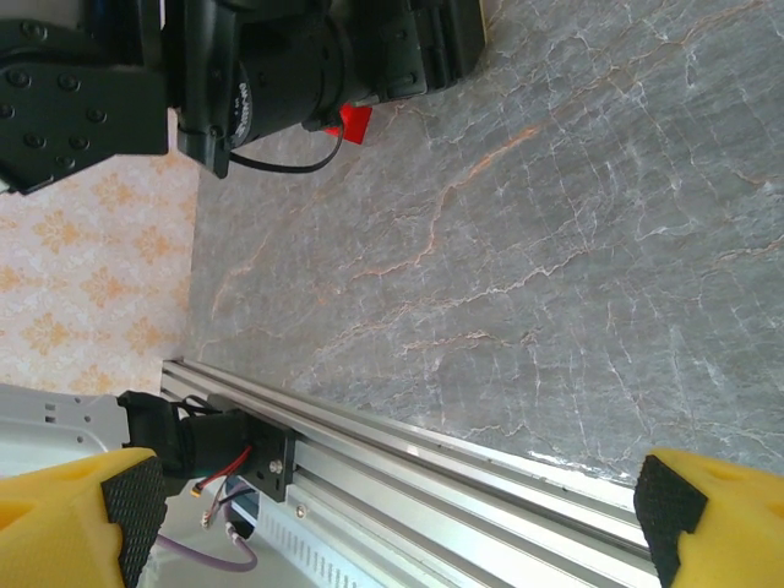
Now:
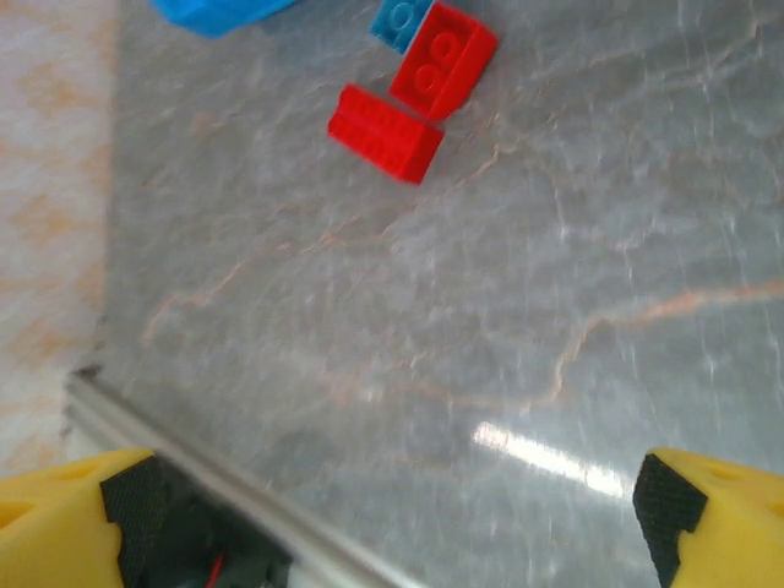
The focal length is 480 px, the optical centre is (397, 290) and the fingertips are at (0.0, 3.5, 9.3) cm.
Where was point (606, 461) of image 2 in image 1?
[458, 275]
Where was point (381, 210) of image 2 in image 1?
[343, 166]
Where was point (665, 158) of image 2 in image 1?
[470, 83]
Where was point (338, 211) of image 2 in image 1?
[321, 176]
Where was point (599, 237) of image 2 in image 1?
[445, 139]
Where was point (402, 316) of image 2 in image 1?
[354, 228]
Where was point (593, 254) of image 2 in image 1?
[443, 150]
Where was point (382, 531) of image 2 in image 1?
[347, 383]
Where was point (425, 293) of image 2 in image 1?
[366, 208]
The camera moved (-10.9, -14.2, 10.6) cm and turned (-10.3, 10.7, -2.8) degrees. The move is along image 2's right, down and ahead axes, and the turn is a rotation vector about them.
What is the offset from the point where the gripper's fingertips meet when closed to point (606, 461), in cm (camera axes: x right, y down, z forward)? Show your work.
Match in image 1: (458, 275)
Lens distortion: small
Corrected for the turn = (458, 275) rotated by (10.3, -10.7, 2.8) degrees = (371, 188)
Shift in y = 188 - 461 = -273 px
Pixels from centre = 188 - 290 = -102 px
Depth = (focal length × move down - pixels from centre × move ahead) / shift = (480 × (-14.2) - (-102) × 10.6) / (-273) = (-6816 - (-1081.2)) / (-273) = -5734.8 / (-273) = 21.0 cm
Right of the camera ≈ 9.3 cm
Down from the camera ≈ 7.6 cm
Offset = (right, down, depth) - fingertips = (9.3, 7.6, 21.0) - (0.0, 3.5, 9.3) = (9.3, 4.1, 11.7) cm
Between the fingers? no
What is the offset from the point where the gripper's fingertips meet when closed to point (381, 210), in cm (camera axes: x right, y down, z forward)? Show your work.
Match in image 1: (343, 166)
Lens distortion: small
Corrected for the turn = (343, 166) rotated by (10.3, -10.7, 2.8) degrees = (251, 56)
Shift in y = 56 - 210 = -154 px
Pixels from centre = 56 - 290 = -234 px
Depth = (focal length × move down - pixels from centre × move ahead) / shift = (480 × (-14.2) - (-234) × 10.6) / (-154) = (-6816 - (-2480.4)) / (-154) = -4335.6 / (-154) = 28.2 cm
Right of the camera = (x - centre x) × depth / focal length = (381 - 397) × 28.2 / 480 = -0.9 cm
Down from the camera = (y - centre y) × depth / focal length = (210 - 290) × 28.2 / 480 = -4.7 cm
Offset = (right, down, depth) - fingertips = (-0.9, -4.7, 28.2) - (0.0, 3.5, 9.3) = (-0.9, -8.2, 18.9) cm
Between the fingers? no
